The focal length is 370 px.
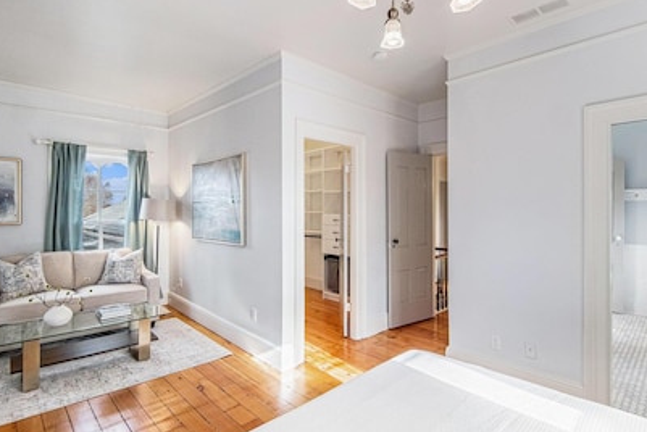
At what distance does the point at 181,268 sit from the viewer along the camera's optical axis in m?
4.76

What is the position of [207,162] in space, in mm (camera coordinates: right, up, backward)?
(-1298, 601, -4131)

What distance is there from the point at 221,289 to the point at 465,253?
2462 millimetres

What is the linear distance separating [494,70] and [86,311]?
4023 millimetres

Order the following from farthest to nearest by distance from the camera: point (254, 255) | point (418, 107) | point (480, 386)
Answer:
1. point (418, 107)
2. point (254, 255)
3. point (480, 386)

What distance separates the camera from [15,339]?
264cm

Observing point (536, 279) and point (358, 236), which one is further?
point (358, 236)

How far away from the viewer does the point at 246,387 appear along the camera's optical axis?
2.76 m

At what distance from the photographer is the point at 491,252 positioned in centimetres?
283

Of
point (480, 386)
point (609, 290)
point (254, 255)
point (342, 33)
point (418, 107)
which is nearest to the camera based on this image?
point (480, 386)

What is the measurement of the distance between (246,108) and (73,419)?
2748 millimetres

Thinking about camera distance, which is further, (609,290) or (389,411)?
(609,290)

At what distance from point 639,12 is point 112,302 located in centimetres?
482

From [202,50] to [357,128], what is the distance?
5.15 ft

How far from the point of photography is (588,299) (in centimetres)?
237

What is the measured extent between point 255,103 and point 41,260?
2819 mm

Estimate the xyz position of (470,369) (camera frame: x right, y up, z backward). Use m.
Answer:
(0.66, -0.69, -1.63)

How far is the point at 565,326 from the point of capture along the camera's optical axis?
8.12ft

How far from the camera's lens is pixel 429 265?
451cm

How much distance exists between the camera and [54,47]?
308 cm

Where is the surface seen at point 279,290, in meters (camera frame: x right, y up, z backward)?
(-0.37, -0.64, -3.10)

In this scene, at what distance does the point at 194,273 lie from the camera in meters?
4.43

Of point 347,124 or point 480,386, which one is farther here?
point 347,124
